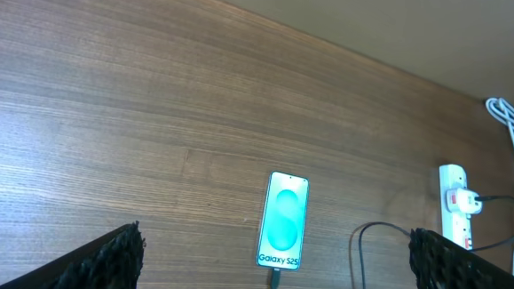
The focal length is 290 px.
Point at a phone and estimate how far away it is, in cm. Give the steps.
Pixel: (283, 224)
Edges: (277, 267), (289, 174)
Apparent size = √((289 - 277)² + (267 - 174)²) = 94 px
True size ≈ 14.4 cm
Depth = focal length · true size / apparent size = 290 · 14.4 / 94 = 44.4 cm
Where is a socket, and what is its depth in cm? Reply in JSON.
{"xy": [456, 225], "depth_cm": 58.5}
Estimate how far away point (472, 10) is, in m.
0.497
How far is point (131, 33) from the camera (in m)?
0.447
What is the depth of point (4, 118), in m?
0.356
